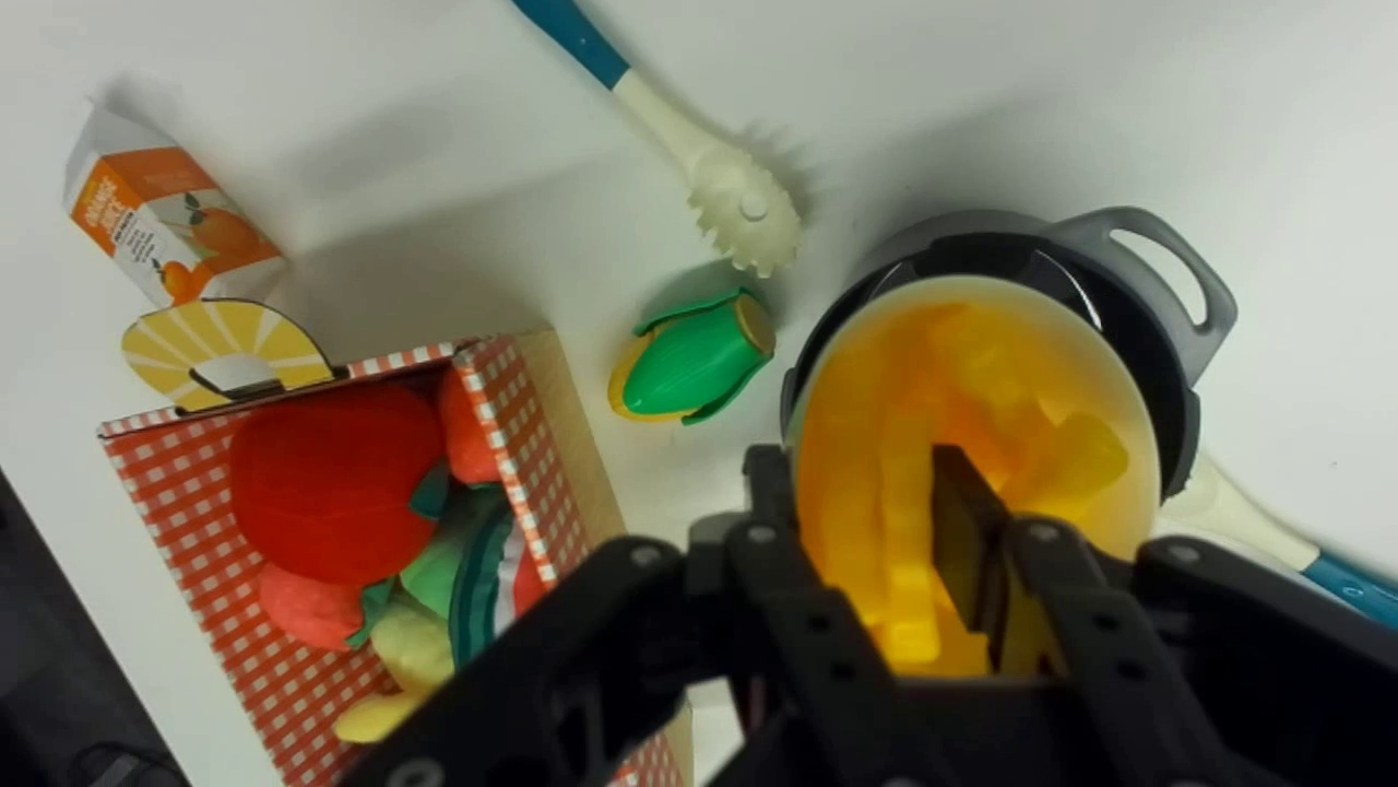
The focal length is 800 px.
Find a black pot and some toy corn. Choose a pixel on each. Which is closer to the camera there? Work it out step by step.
Black pot: at (972, 254), depth ≈ 23.0 cm
Toy corn: at (699, 366), depth ≈ 31.2 cm
Comparison: 23.0 < 31.2
Closer: black pot
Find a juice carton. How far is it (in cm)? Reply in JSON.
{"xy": [180, 223], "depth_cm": 35.6}
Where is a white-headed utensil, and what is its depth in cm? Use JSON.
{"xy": [748, 208], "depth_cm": 31.2}
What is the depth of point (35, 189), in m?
0.41
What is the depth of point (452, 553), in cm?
34.7
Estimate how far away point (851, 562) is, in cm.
16.3
